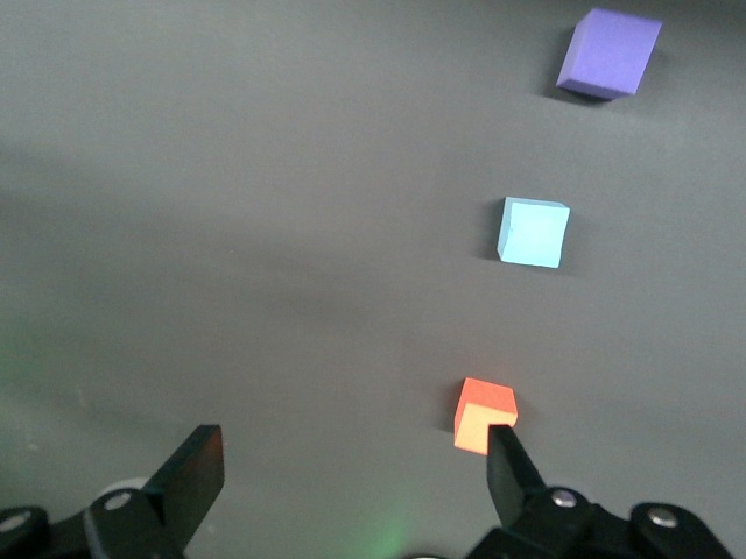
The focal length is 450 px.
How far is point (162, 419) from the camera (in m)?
0.673
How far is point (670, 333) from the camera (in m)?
0.521
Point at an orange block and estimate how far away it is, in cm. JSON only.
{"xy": [484, 415], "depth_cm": 52.4}
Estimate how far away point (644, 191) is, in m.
0.486
